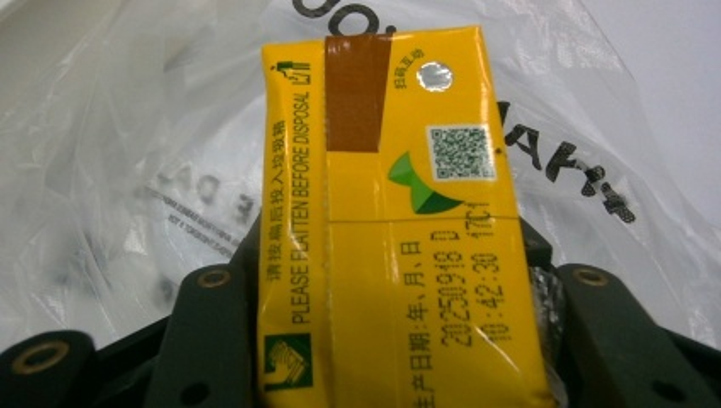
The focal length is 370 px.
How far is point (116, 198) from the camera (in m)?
0.188
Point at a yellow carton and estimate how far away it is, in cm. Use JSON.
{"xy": [397, 325], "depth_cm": 6.2}
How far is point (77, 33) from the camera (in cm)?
15.9
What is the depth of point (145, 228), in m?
0.190
